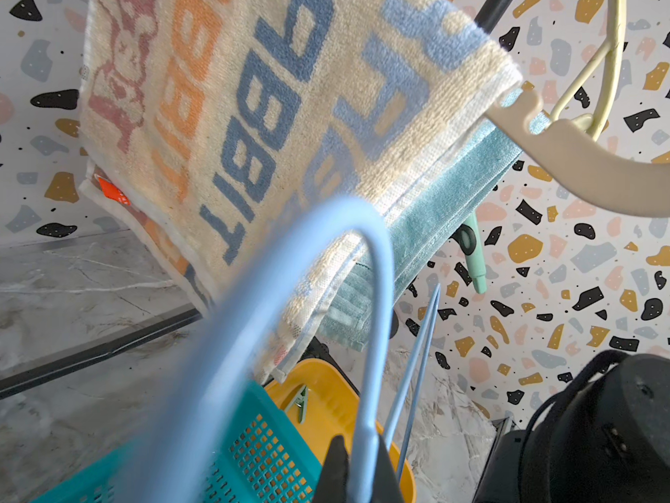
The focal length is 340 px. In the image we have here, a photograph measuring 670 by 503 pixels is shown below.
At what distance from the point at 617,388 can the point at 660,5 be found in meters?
0.674

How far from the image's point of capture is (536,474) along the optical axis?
0.159 metres

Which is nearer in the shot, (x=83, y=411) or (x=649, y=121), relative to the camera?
(x=83, y=411)

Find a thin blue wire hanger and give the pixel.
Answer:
[376, 312]

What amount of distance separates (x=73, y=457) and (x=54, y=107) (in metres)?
0.380

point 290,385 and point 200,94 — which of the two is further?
point 290,385

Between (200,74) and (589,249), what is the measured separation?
2.241 feet

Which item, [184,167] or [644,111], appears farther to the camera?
[644,111]

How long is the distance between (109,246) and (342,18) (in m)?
0.551

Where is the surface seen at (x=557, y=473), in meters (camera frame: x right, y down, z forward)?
(0.102, 0.095, 0.146)

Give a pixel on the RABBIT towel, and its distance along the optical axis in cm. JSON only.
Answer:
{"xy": [267, 105], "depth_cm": 21.6}

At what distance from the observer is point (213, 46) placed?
22.2cm

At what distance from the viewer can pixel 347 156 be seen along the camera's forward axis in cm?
18.8

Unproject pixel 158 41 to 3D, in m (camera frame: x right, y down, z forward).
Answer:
(-0.124, -0.139, 0.248)

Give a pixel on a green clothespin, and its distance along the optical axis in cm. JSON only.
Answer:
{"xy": [301, 402], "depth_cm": 51.2}

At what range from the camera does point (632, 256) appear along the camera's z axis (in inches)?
22.33

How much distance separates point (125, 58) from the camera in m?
0.276

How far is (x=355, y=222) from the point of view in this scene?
0.200 feet

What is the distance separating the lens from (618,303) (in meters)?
0.591

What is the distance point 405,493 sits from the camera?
45.8cm
